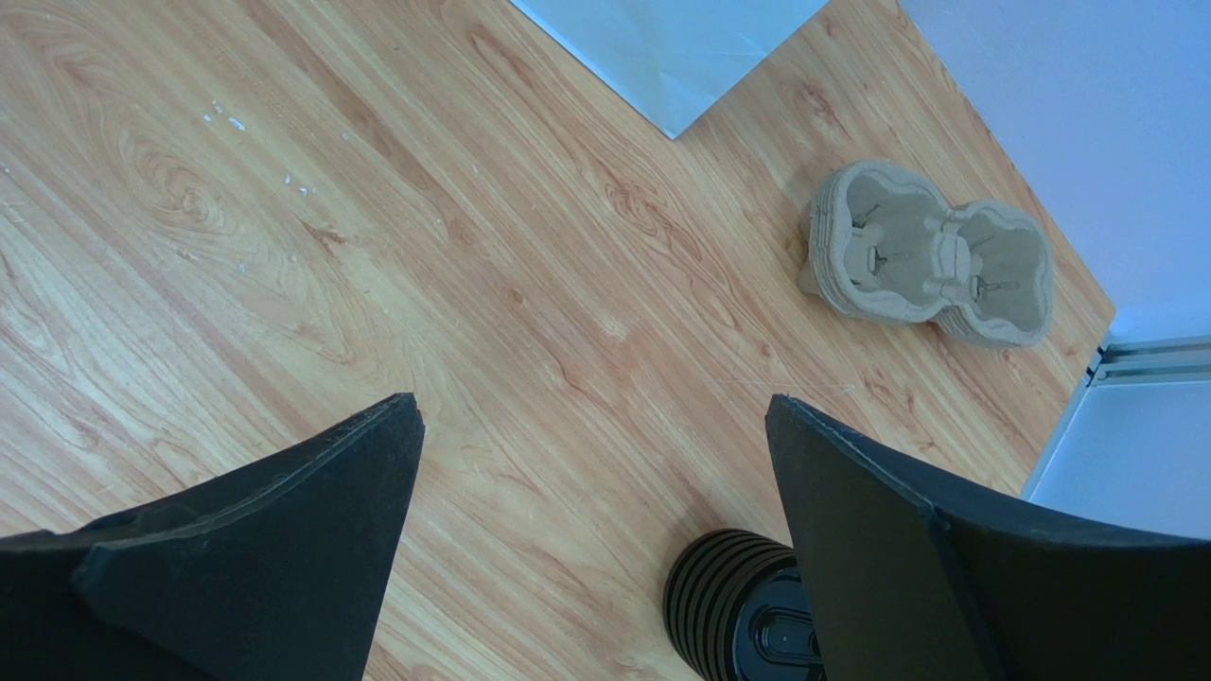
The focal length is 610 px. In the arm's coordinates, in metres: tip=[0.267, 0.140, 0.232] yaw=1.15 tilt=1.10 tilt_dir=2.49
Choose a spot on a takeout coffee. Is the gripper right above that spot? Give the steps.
Takeout coffee: at (740, 610)
Going straight down, the gripper lands at: (447, 428)
Gap right in the picture ≈ 0.136 m
Gap up in the picture ≈ -0.094 m
Picture right, in the arm's axes = (cos(yaw), sin(yaw)) = (cos(1.15), sin(1.15)) = (0.408, 0.913)
Picture up, in the arm's axes = (-sin(yaw), cos(yaw)) = (-0.913, 0.408)
Move = gap right * picture right + gap up * picture up = 0.136 * (0.408, 0.913) + (-0.094) * (-0.913, 0.408) = (0.141, 0.086) m
New position = tip + move = (0.267, 0.140) + (0.141, 0.086) = (0.408, 0.226) m
Length of the move = sqrt(0.141^2 + 0.086^2) = 0.165 m
Lined up (within 0.02 m)? 0.165 >= 0.02, so no
